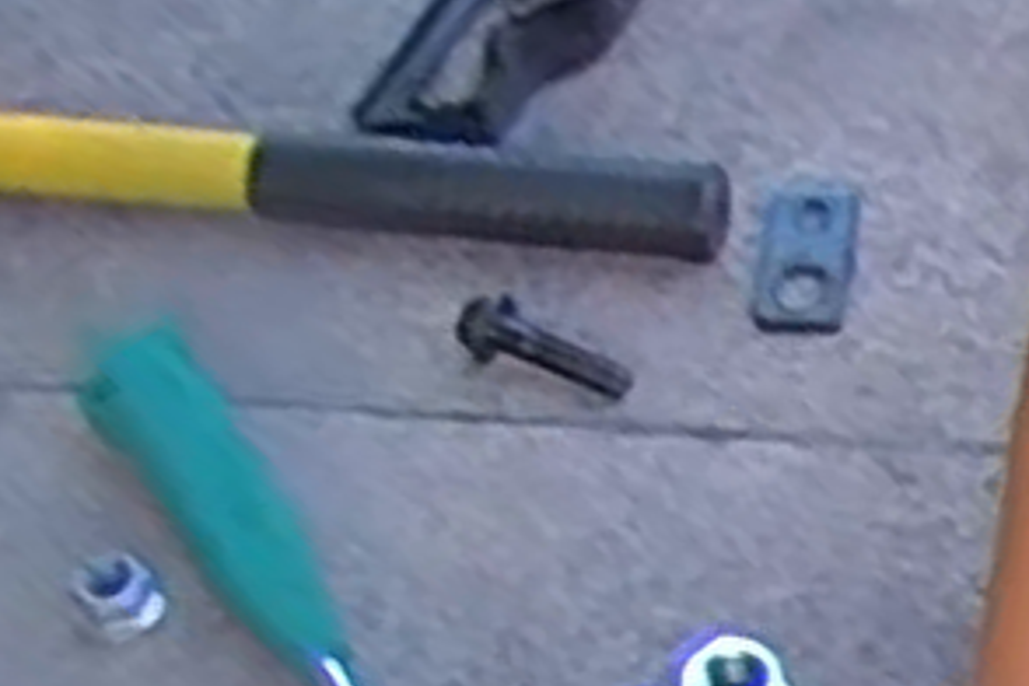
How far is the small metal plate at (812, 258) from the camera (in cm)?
64.4
